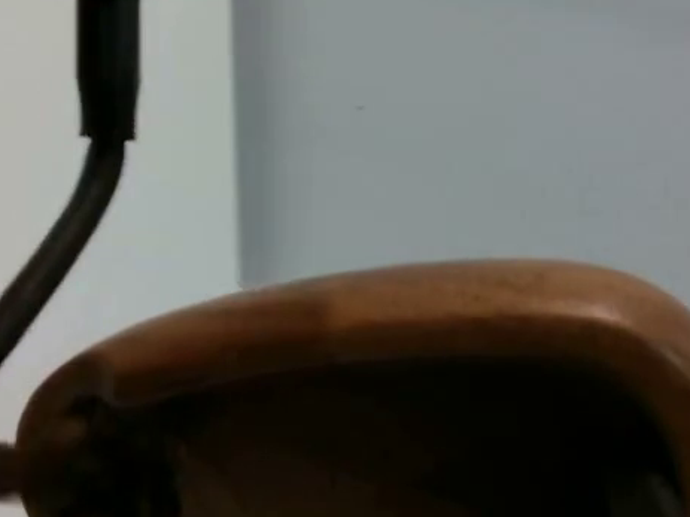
Depth to the cup located at (386,417), please.
roughly 0.128 meters

Depth to the surface at (352,58), please.
roughly 0.570 meters

Depth to the surface at (263,493), please.
roughly 0.136 meters

Depth to the surface at (190,343), please.
roughly 0.119 meters

Depth to the surface at (422,467), please.
roughly 0.129 meters

Depth to the surface at (646,225), please.
roughly 0.522 meters

From the camera's point of view, is the surface at (565,204) more than 0.26 meters away? (Y/N)
Y

